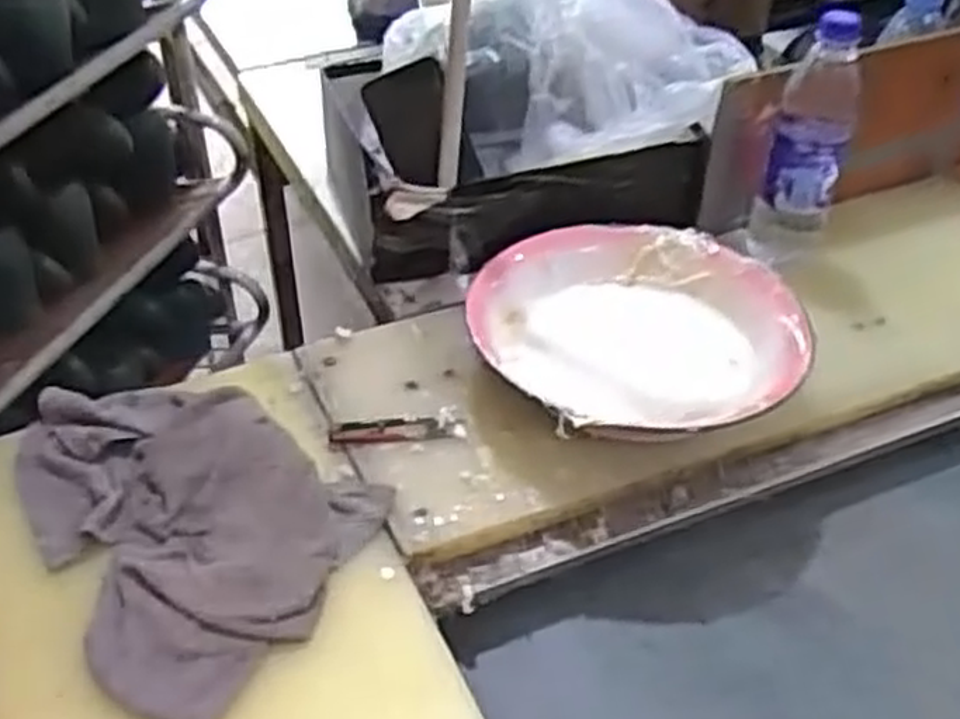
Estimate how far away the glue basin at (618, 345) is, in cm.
79.6
